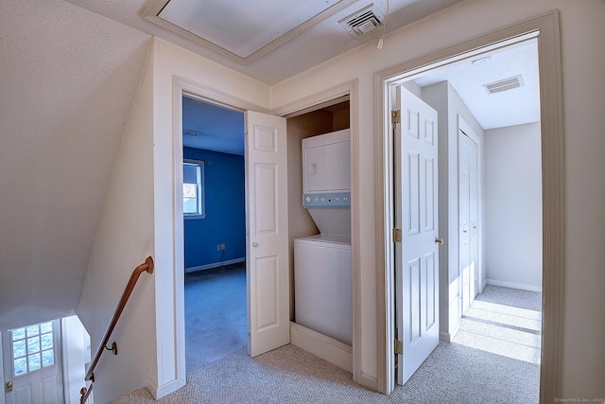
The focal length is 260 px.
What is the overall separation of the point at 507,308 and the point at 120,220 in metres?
4.25

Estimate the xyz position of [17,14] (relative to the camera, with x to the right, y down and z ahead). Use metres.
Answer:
(-1.44, -0.95, 1.33)

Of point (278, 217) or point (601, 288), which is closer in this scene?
point (601, 288)

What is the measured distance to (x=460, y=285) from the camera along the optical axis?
284cm

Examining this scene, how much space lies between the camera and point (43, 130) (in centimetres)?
179

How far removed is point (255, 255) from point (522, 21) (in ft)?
7.13

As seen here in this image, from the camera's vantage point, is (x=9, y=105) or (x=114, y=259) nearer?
(x=9, y=105)

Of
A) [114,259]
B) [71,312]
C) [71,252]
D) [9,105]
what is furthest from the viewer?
[71,312]

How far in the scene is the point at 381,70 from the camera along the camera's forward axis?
1.73 meters

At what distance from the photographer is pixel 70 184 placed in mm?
2150

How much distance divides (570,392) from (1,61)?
328 centimetres

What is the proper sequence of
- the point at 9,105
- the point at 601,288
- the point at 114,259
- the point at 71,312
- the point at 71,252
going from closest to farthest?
the point at 601,288 → the point at 9,105 → the point at 114,259 → the point at 71,252 → the point at 71,312

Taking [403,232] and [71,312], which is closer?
[403,232]

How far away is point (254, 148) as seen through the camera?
222 cm

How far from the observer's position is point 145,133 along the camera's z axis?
5.91 ft

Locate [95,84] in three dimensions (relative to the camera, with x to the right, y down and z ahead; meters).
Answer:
(-1.37, -0.78, 1.74)

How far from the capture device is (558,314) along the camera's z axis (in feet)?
3.87

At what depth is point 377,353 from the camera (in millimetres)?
1753

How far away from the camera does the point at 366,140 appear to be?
71.3 inches

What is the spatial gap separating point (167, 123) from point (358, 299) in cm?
178

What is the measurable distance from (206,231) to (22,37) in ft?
14.6

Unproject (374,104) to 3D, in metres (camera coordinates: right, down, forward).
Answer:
(0.48, -0.65, 1.76)

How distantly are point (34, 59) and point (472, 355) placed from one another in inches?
145
